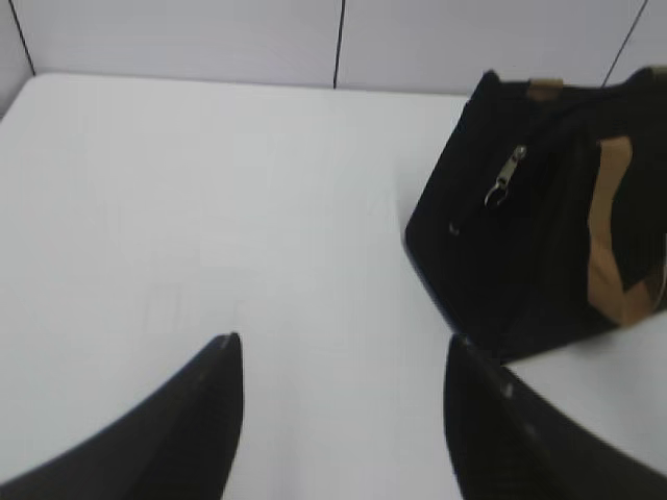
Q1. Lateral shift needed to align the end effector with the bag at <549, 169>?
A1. 13.6 centimeters right to line up with the bag at <549, 169>.

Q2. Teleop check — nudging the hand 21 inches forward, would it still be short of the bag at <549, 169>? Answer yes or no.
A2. No

